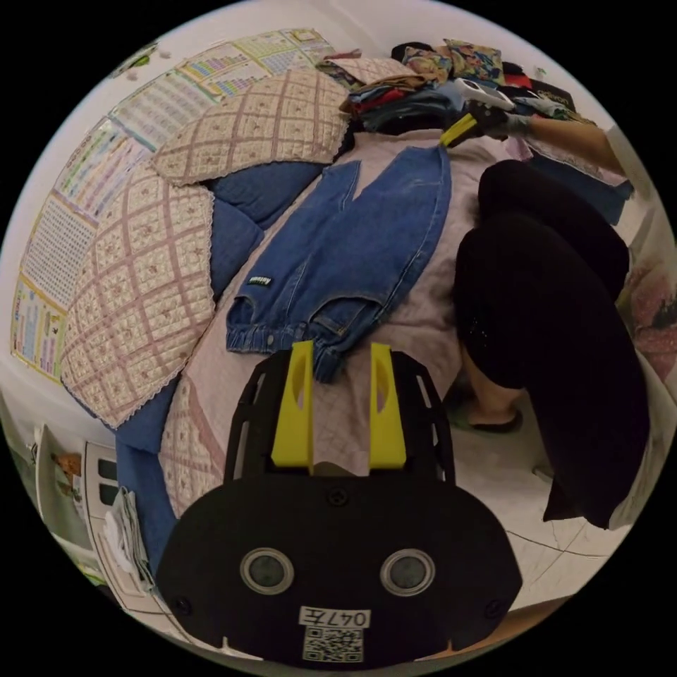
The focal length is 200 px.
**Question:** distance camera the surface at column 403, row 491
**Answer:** ~1.9in.

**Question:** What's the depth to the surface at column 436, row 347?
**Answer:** ~10.9in.

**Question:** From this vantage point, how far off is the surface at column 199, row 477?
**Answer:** ~16.8in.

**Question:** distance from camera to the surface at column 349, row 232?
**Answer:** ~15.3in.

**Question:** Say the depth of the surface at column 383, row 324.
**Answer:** ~11.8in.

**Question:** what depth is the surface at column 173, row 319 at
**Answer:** ~21.8in.

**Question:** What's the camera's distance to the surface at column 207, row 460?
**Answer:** ~16.7in.

